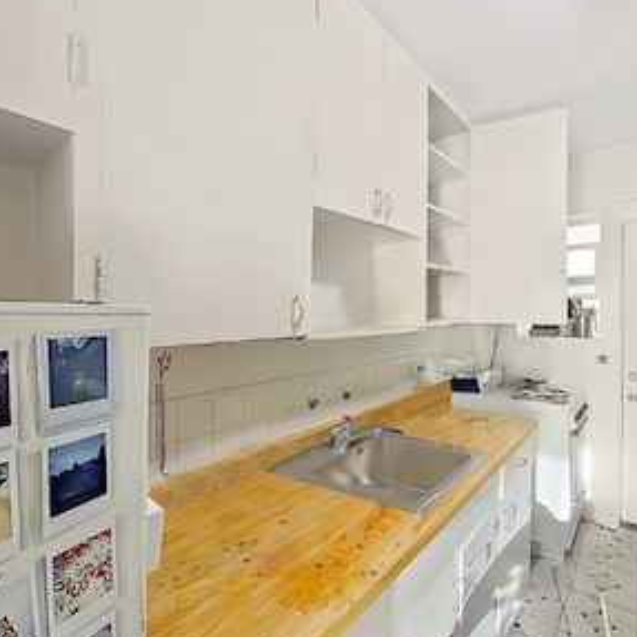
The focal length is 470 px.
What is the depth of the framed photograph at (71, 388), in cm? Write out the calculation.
Edge pixels: (68, 331), (68, 428)
Actual size: about 9.2 cm
Size in the image = 428 - 331 = 97 px
Distance from the camera = focal length * actual size / size in the image = 470 * 9.2 / 97 = 44.6 cm
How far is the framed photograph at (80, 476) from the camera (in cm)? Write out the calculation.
Edge pixels: (106, 427), (45, 538)
Actual size: about 11.7 cm
Size in the image = sqrt((106 - 45)^2 + (538 - 427)^2) = 127 px
Distance from the camera = focal length * actual size / size in the image = 470 * 11.7 / 127 = 43.3 cm
